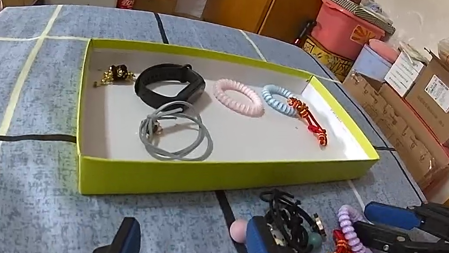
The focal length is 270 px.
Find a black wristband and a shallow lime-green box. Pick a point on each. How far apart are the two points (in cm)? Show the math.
Black wristband: at (165, 72), depth ≈ 25.2 cm
Shallow lime-green box: at (273, 149), depth ≈ 23.6 cm
Difference in the image plane ≈ 12.4 cm
Depth difference = 25.2 - 23.6 = 1.6 cm
Total distance = √(difference in the image plane² + depth difference²) = √(12.4² + 1.6²) = 12.5 cm
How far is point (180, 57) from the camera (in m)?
0.264
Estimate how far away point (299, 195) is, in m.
0.209
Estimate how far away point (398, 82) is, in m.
0.775
